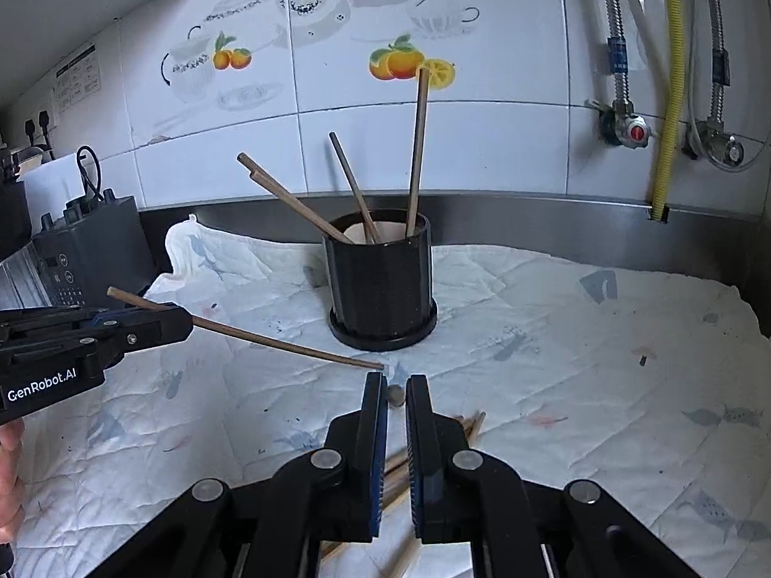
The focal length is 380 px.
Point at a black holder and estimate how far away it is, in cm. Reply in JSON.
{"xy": [382, 283], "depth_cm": 34.0}
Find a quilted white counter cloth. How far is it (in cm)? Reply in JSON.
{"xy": [647, 384], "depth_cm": 27.8}
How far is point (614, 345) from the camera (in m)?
0.332
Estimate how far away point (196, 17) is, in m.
0.396
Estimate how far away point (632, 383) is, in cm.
28.4
